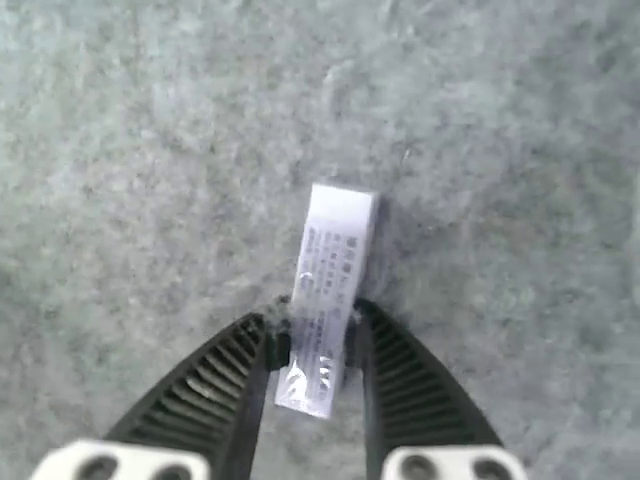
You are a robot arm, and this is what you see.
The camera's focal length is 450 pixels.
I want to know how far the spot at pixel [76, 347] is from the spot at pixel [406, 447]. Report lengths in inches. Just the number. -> 4.9
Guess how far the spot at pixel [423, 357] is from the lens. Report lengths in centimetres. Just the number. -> 10.6
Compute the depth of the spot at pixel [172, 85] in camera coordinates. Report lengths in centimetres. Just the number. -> 13.5
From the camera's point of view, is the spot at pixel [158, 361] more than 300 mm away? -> Nope
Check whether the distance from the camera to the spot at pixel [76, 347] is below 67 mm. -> Nope
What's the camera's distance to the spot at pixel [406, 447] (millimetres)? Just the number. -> 81
